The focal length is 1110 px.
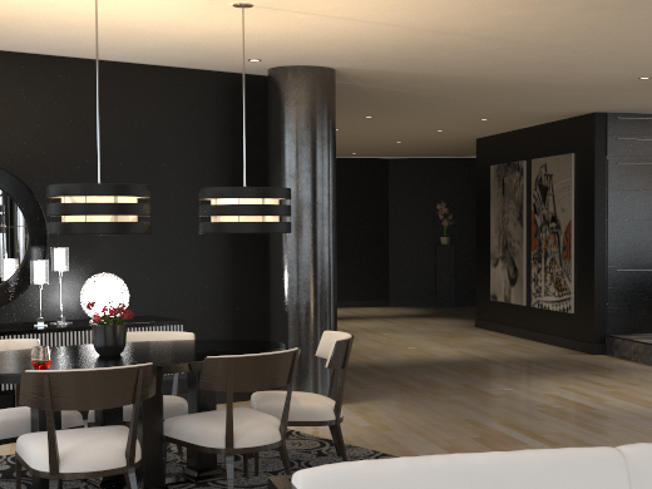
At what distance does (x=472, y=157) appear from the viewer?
20.2 m

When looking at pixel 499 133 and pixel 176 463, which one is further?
pixel 499 133

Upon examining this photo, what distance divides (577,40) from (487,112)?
4715 mm

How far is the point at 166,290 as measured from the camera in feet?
29.1

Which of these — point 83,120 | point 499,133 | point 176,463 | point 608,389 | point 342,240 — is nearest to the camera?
point 176,463

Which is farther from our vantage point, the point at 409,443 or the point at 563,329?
the point at 563,329

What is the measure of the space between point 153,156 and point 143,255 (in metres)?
0.78

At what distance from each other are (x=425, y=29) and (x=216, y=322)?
10.5ft

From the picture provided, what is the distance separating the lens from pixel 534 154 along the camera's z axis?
549 inches

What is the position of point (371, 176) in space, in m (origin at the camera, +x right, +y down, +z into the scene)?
(0.84, -1.24, 20.26)

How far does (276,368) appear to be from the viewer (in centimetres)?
573

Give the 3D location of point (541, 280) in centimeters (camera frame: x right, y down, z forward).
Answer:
(268, 45, 1369)

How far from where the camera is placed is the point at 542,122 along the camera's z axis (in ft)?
44.5

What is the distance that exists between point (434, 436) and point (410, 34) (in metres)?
2.74

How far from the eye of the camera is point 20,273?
817 centimetres

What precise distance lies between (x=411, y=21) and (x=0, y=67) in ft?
10.1

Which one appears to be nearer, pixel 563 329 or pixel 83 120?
pixel 83 120

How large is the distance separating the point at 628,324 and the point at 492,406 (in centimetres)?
419

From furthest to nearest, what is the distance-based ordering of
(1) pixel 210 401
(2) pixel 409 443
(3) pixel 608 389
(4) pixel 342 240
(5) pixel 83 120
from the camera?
(4) pixel 342 240 > (3) pixel 608 389 > (5) pixel 83 120 > (2) pixel 409 443 > (1) pixel 210 401

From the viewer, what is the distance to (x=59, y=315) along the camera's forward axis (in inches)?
329

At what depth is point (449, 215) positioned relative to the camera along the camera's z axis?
20272mm

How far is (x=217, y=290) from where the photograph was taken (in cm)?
914

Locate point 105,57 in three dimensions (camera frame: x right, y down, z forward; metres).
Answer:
(-1.65, -1.40, 8.43)
